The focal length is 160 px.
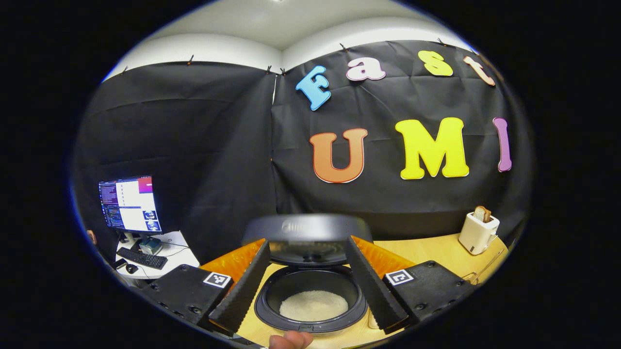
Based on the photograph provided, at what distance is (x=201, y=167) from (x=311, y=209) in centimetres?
65.2

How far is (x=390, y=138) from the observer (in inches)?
23.18

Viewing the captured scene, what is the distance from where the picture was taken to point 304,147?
0.85 meters

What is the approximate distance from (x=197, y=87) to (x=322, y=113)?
30.20 inches

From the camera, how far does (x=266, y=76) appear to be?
879 millimetres

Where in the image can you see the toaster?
(478, 232)

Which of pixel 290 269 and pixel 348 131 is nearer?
pixel 290 269

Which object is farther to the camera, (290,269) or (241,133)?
(241,133)

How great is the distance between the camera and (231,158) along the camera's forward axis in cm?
78.8

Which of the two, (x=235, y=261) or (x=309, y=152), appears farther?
(x=309, y=152)

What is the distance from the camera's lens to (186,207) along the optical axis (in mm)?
620

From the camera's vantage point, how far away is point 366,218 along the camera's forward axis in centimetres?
66.1

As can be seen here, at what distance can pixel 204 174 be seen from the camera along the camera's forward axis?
694 mm

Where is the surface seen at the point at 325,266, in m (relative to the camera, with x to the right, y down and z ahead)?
(0.037, 0.240, 0.301)

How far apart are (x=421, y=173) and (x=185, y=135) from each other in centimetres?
113.2

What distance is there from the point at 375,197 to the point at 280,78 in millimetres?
1088

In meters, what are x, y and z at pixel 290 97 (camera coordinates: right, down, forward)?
(-0.122, -0.580, 0.887)

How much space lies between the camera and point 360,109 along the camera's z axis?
0.66 m

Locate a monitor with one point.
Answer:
[128,204]

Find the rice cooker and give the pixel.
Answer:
(310, 320)
